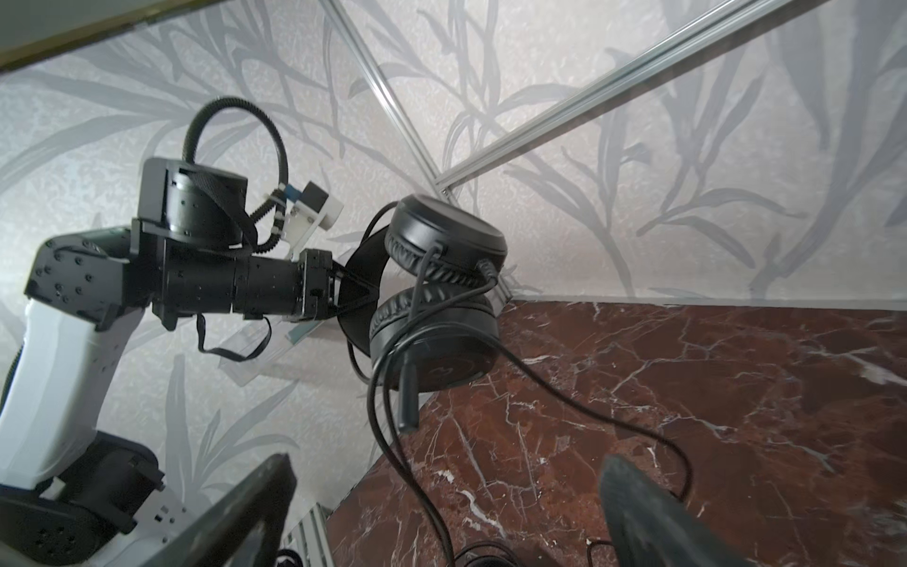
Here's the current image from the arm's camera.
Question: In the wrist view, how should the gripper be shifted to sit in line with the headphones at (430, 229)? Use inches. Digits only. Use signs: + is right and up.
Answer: [-0.2, +0.9]

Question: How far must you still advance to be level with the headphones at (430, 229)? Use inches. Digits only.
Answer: 5.9

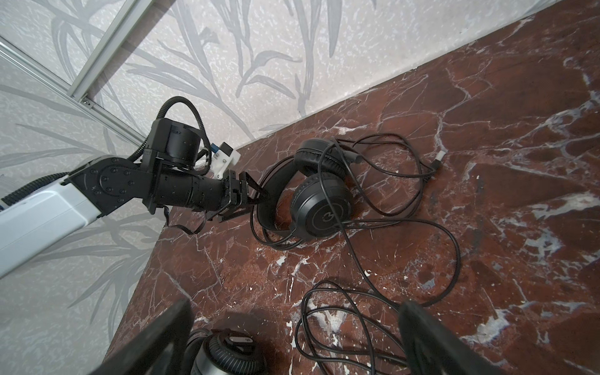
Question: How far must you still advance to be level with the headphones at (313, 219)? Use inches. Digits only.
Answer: 7.6

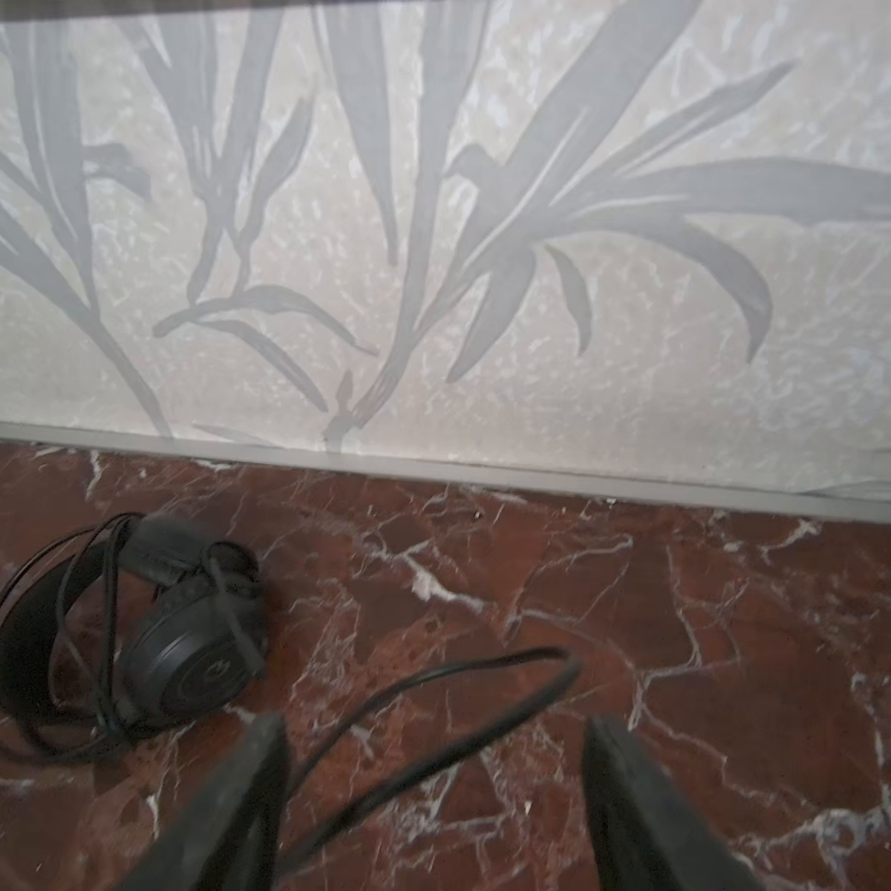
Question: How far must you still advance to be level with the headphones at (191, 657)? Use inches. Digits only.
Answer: 6.9

